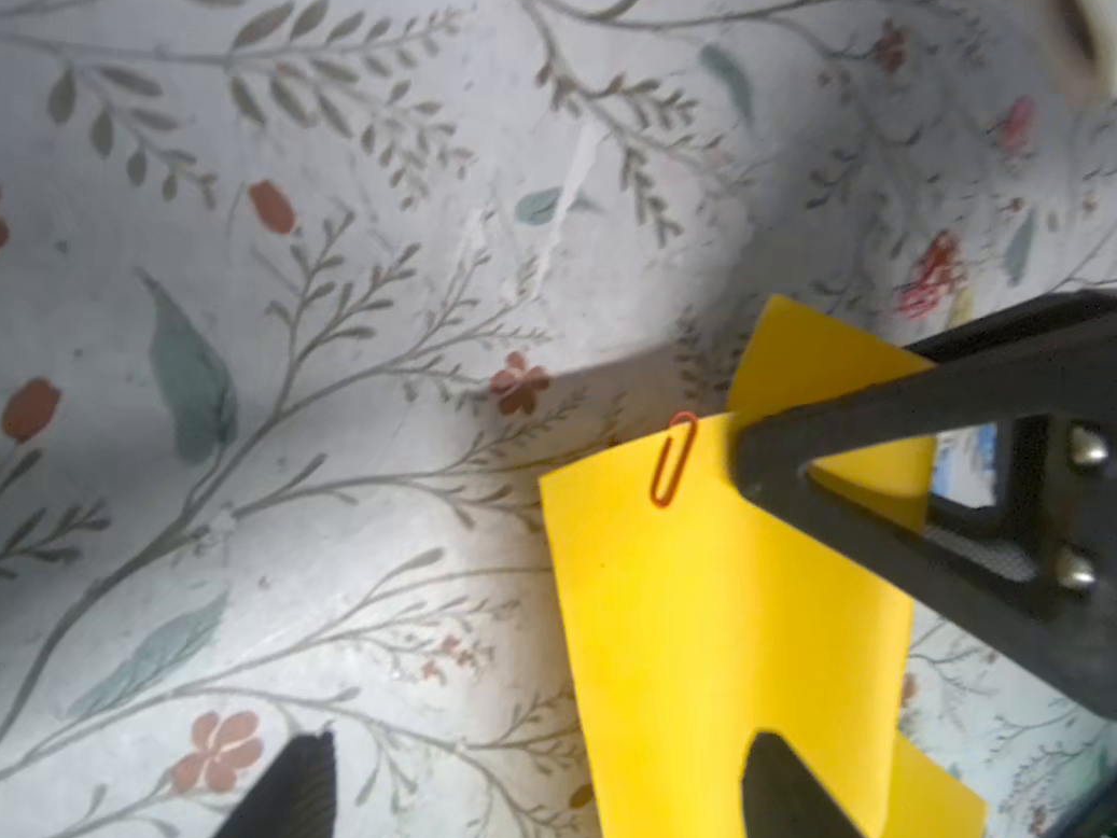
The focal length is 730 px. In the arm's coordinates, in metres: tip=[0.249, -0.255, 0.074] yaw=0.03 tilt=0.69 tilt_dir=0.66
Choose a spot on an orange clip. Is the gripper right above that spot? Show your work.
Orange clip: pixel (656, 492)
Going straight down, the gripper lands at: (360, 604)
Gap right in the image ≈ 0.058 m
Gap up in the image ≈ 0.018 m
Image right, in the arm's axes = (cos(yaw), sin(yaw)) = (cos(0.03), sin(0.03)) = (1.000, 0.030)
Image up, in the arm's axes = (-sin(yaw), cos(yaw)) = (-0.030, 1.000)
Move = gap right · image right + gap up · image up = 0.058 · (1.000, 0.030) + 0.018 · (-0.030, 1.000) = (0.057, 0.020) m
Goal = tip + move = (0.249, -0.255) + (0.057, 0.020) = (0.306, -0.235) m
Distance to move = √(0.057² + 0.020²) = 0.060 m
Lined up (within 0.02 m)? 0.060 ≥ 0.02, so no
